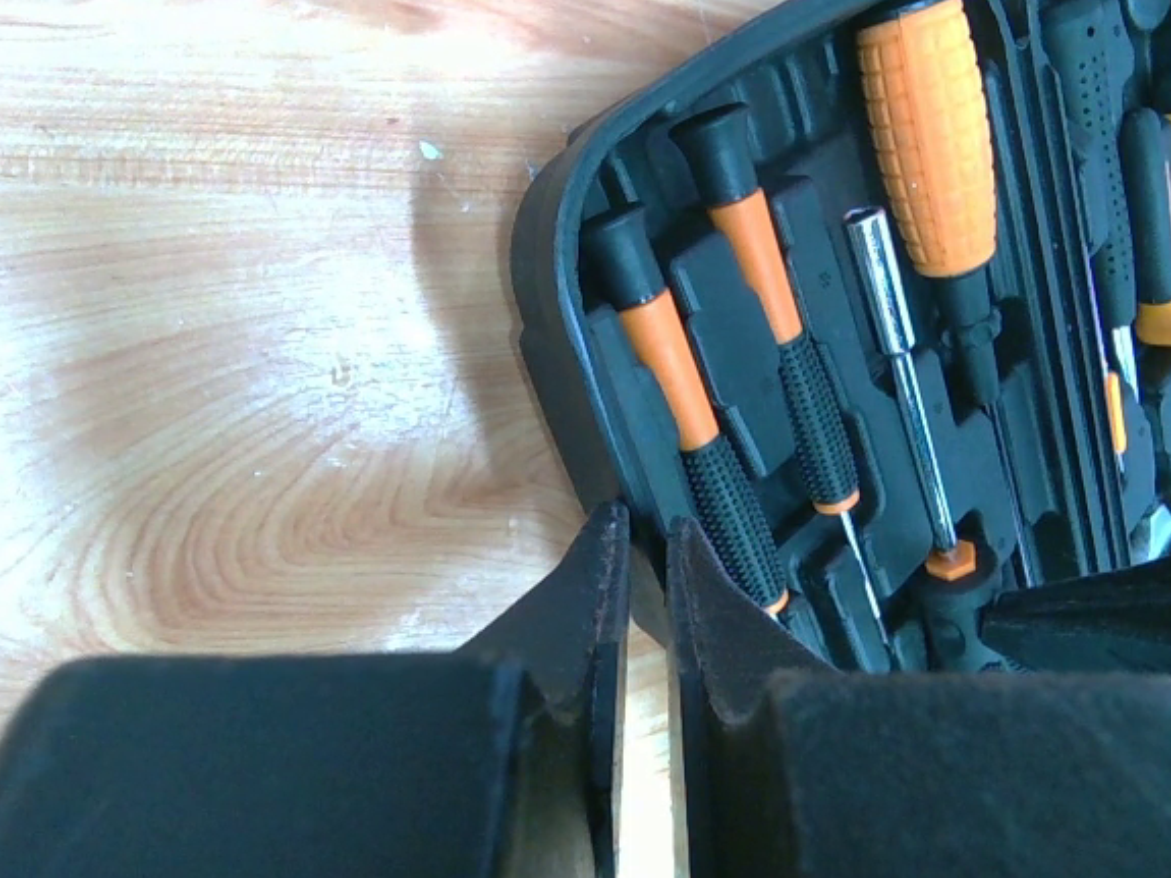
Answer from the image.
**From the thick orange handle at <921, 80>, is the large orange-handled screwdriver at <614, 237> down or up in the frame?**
Down.

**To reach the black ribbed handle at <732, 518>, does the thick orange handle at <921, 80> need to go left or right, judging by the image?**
Left.

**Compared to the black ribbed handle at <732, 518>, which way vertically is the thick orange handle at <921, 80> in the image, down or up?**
Up.

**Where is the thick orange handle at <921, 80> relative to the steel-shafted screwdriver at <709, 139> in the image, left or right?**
Right.

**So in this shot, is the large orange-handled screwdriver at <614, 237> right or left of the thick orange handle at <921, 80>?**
Left.

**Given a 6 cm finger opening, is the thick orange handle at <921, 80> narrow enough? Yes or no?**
Yes.

